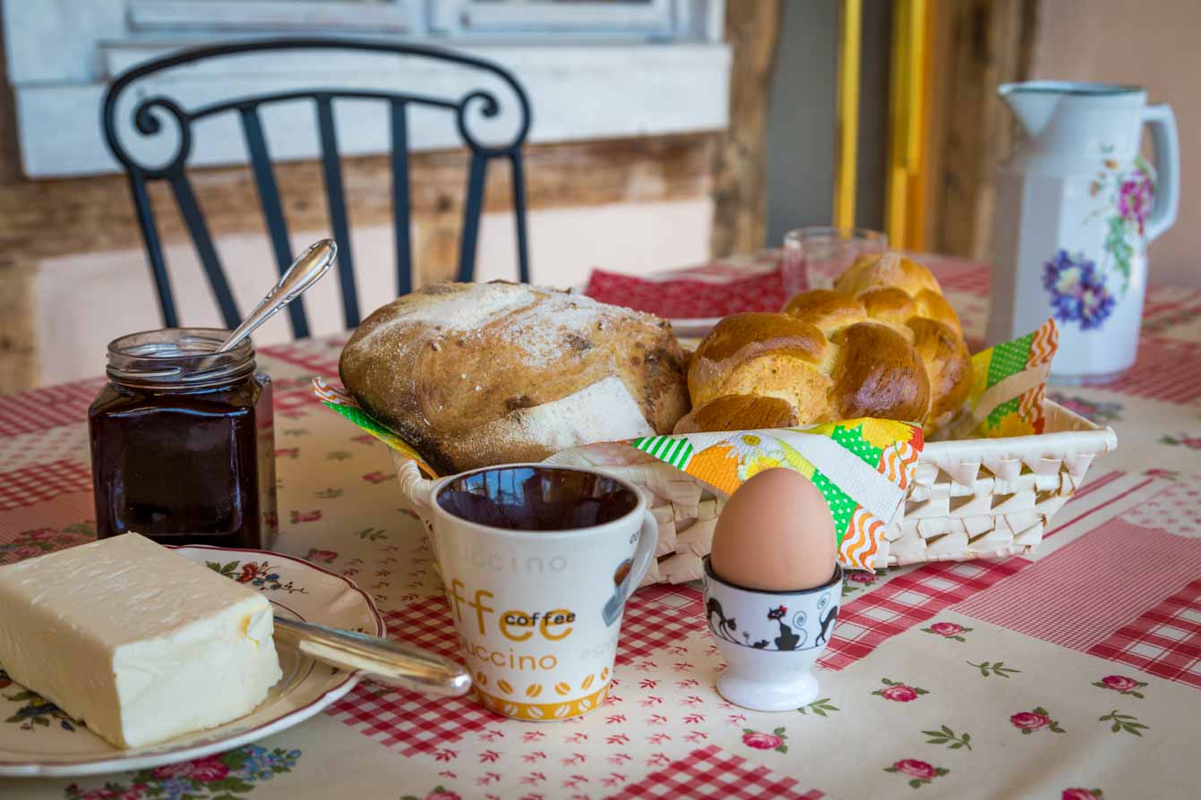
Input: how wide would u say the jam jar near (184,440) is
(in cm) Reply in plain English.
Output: Probably around 9.0 centimetres.
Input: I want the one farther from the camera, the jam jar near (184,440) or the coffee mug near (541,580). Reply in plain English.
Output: That would be the jam jar.
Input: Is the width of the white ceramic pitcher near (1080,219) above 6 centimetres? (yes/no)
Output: Yes.
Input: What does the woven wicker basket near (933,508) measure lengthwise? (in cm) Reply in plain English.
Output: 33.3 centimetres.
